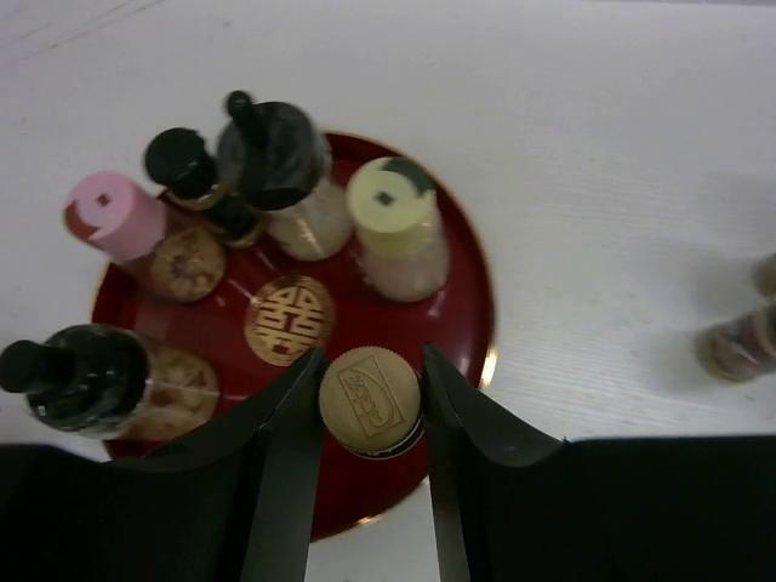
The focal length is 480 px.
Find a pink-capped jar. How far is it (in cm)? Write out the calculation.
Position in the image: (171, 254)
Edge pixels: (72, 191), (216, 284)
Span in the image = sqrt((216 - 72)**2 + (284 - 191)**2) = 171 px
True span ~ 11.3 cm
Distance from the camera = focal length * true span / span in the image = 480 * 11.3 / 171 = 31.7 cm
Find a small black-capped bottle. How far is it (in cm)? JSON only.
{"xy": [178, 163], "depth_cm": 28.8}
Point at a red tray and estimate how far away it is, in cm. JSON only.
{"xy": [359, 488], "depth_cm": 31.5}
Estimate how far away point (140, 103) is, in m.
0.450
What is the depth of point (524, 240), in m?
0.356
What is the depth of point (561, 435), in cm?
31.3
